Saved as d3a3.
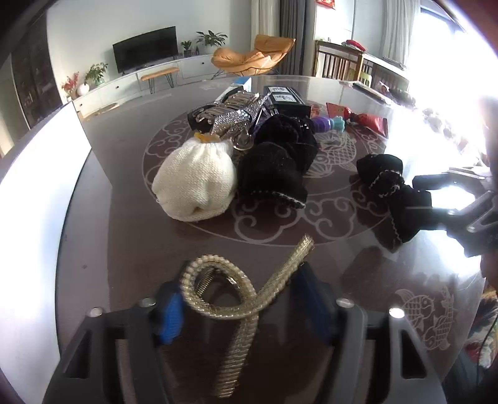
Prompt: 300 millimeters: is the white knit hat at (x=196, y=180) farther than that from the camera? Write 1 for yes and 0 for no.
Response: 0

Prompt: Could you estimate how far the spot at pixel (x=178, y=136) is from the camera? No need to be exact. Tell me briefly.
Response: Roughly 227 millimeters.

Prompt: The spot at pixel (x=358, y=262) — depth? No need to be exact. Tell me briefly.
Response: About 119 millimeters.

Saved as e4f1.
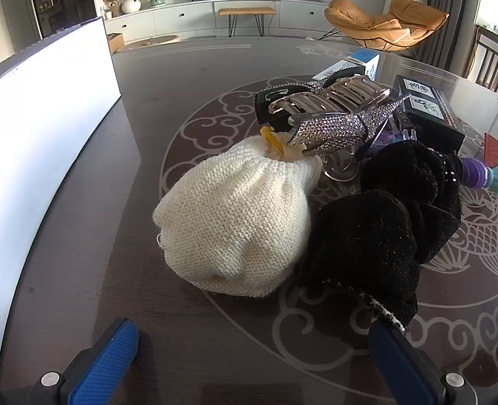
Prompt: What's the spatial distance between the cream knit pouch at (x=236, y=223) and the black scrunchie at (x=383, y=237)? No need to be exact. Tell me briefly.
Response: Around 56 millimeters.

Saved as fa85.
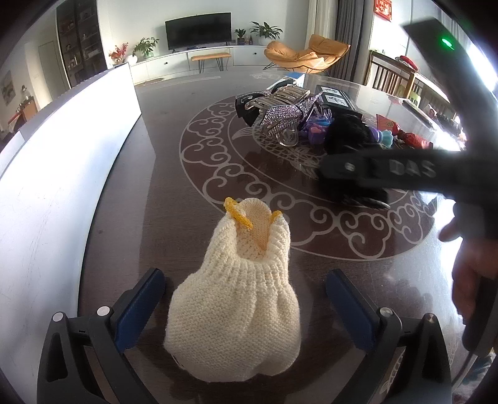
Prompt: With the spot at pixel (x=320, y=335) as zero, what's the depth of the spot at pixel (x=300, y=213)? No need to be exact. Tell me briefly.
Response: Depth difference is 48 millimeters.

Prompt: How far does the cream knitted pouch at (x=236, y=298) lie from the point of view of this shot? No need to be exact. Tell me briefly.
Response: 71 millimeters, roughly.

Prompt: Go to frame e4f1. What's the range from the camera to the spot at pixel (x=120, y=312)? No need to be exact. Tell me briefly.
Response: About 109 millimeters from the camera.

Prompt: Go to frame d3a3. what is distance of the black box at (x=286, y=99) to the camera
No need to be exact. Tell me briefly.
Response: I'd say 229 millimeters.

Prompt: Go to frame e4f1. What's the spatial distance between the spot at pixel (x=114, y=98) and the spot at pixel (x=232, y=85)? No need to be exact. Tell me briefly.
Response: roughly 126 millimeters

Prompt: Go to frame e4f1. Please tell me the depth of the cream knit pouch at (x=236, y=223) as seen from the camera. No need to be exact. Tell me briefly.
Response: Looks like 97 millimeters.

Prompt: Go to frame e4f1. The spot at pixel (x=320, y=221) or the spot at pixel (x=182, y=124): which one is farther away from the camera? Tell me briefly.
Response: The farther one is the spot at pixel (x=182, y=124).

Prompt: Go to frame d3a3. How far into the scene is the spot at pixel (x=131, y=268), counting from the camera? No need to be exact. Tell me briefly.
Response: It's about 120 millimeters away.

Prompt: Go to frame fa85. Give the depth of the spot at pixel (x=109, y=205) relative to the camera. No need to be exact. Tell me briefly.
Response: I'd estimate 144 millimeters.

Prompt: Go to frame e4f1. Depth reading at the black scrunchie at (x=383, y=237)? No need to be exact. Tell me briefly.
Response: Estimated at 94 millimeters.

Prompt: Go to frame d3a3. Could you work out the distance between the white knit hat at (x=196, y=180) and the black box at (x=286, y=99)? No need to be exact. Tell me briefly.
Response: Just about 196 millimeters.

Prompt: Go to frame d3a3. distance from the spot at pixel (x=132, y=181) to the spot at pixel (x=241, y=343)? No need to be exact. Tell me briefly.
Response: Just about 181 millimeters.

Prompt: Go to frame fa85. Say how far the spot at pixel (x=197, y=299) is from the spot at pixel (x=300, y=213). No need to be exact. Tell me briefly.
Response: About 94 millimeters.

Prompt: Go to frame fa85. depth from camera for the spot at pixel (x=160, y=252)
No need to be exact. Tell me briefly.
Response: 119 millimeters or so.

